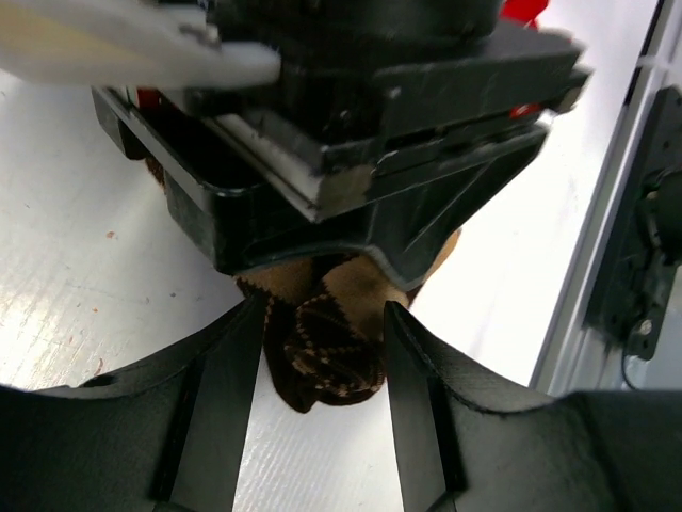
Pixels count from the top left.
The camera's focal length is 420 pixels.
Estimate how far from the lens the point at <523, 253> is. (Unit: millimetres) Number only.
250
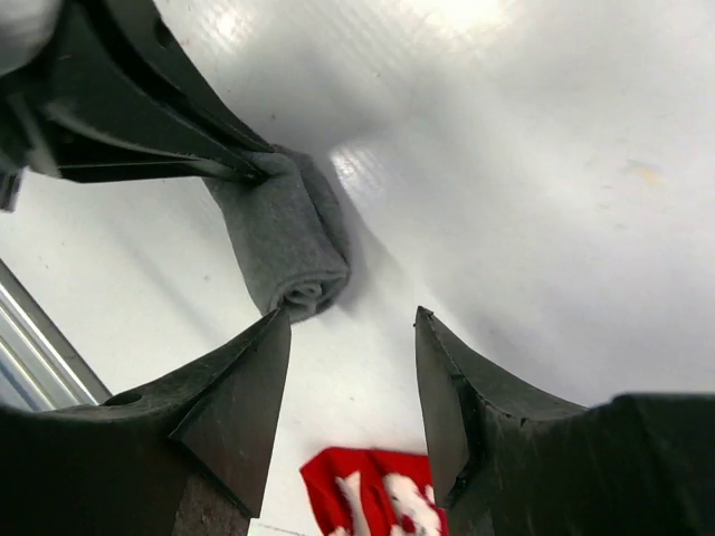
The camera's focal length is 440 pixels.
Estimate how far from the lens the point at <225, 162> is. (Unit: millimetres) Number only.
169
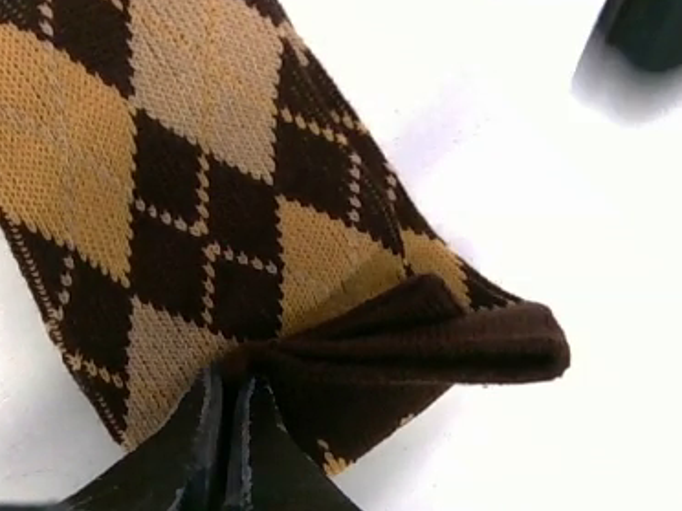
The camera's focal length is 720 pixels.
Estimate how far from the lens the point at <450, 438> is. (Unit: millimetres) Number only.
184
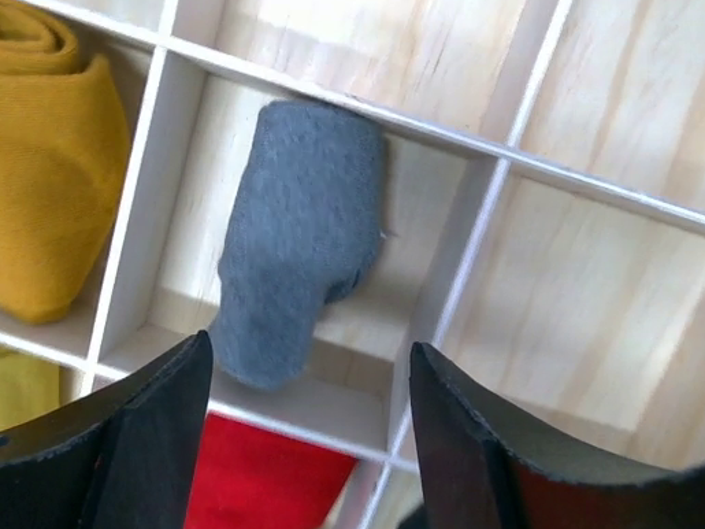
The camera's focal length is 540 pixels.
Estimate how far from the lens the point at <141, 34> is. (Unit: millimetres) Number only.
155
